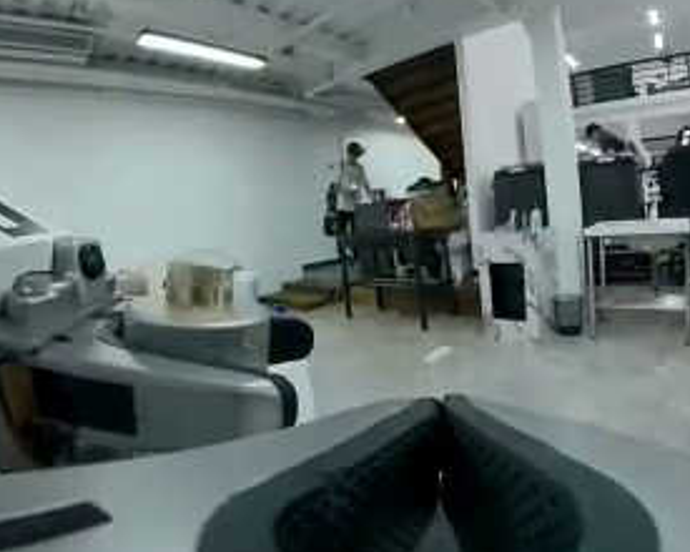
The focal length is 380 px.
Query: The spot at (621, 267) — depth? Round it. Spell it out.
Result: two hundred sixty-six centimetres
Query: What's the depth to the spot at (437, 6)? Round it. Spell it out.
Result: two hundred ninety-seven centimetres
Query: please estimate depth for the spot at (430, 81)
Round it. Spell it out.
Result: four hundred twelve centimetres
